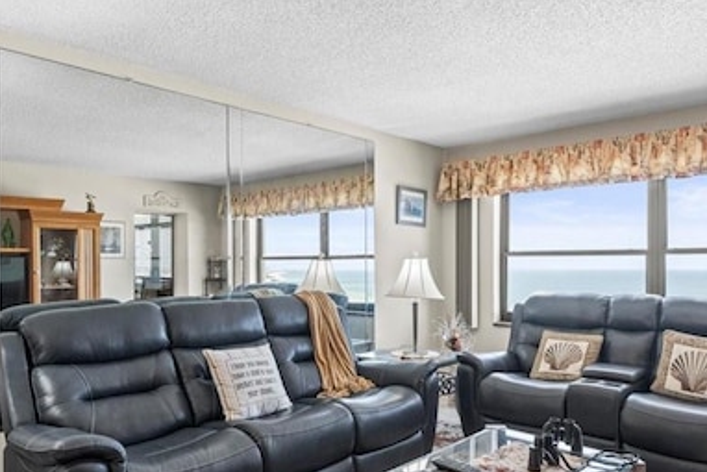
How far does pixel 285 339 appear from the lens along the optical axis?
338 centimetres

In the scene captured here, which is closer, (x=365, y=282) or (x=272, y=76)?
(x=272, y=76)

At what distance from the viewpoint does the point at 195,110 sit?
3.56 meters

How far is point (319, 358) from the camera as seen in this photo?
342 cm

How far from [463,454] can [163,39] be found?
2419mm

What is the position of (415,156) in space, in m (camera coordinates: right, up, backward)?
(0.55, 0.69, -5.13)

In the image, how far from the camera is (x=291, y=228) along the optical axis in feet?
13.5

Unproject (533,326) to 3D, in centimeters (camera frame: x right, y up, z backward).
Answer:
(132, -67, -409)

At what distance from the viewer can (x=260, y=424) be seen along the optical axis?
2563 millimetres

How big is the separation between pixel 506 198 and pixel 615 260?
110 centimetres

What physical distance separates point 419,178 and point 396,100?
51.7 inches

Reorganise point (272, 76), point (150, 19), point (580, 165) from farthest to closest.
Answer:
point (580, 165) → point (272, 76) → point (150, 19)

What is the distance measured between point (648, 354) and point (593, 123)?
184cm

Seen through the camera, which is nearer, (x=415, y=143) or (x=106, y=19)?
(x=106, y=19)

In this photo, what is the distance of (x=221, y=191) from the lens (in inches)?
146

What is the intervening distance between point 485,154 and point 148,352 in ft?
11.2

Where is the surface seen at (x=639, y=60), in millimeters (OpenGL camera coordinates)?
(1567, 952, -3168)

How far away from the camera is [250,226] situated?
3.83 metres

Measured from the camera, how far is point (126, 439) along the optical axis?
2476 millimetres

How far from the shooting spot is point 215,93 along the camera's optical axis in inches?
144

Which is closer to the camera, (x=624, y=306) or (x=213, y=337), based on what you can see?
(x=213, y=337)

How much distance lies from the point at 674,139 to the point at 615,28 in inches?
62.7

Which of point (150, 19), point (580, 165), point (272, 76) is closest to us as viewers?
point (150, 19)
